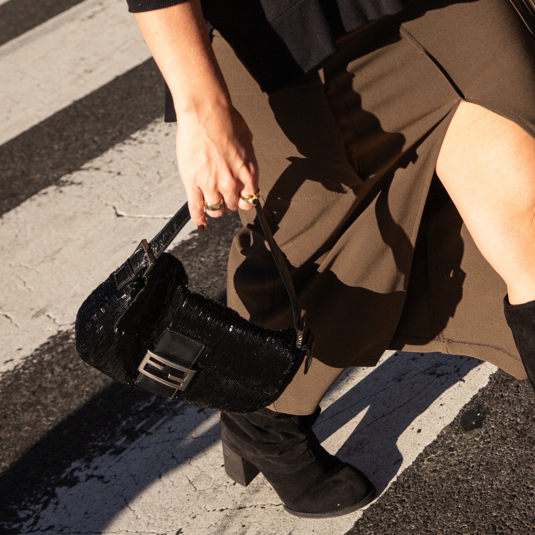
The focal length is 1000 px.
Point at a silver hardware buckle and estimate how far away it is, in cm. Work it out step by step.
Location: (165, 371)
Endpoints: (141, 361), (189, 381)
Size in the image = sqrt((189 - 141)^2 + (381 - 361)^2) = 52 px
Real size: about 5.6 cm
Distance from the camera = focal length * real size / size in the image = 1000 * 5.6 / 52 = 107.7 cm
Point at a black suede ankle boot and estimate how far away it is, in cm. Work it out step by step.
Location: (292, 463)
Endpoints: (221, 422), (364, 505)
Size in the image = sqrt((364 - 221)^2 + (505 - 422)^2) = 165 px
Real size: about 21.0 cm
Distance from the camera = focal length * real size / size in the image = 1000 * 21.0 / 165 = 127.3 cm
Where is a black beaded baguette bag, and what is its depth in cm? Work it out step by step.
Location: (187, 332)
Endpoints: (85, 300), (306, 368)
Size in the image = sqrt((306 - 85)^2 + (368 - 300)^2) = 231 px
Real size: about 24.9 cm
Distance from the camera = focal length * real size / size in the image = 1000 * 24.9 / 231 = 107.8 cm
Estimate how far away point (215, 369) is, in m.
1.096
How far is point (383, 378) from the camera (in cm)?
147.3
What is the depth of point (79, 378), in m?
1.637
